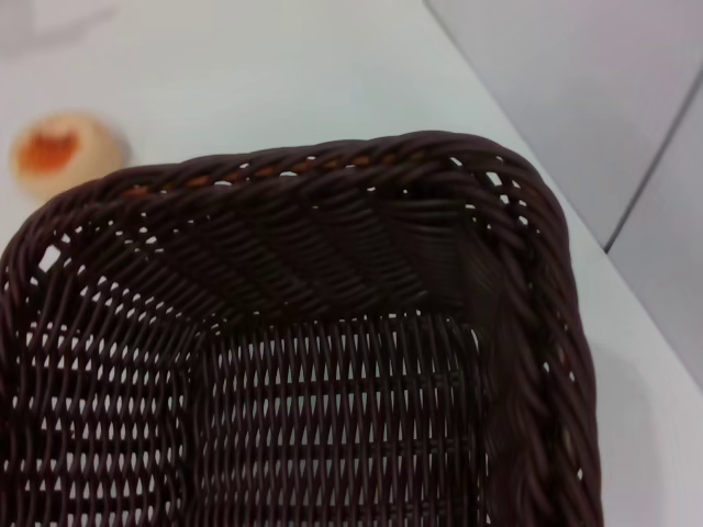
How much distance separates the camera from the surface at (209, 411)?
about 0.349 meters
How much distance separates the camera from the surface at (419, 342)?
about 0.349 meters
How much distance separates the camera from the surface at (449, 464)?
about 0.322 meters
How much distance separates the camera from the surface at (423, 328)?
about 0.353 meters
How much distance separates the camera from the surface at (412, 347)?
about 0.349 meters
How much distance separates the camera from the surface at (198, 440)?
about 0.344 meters
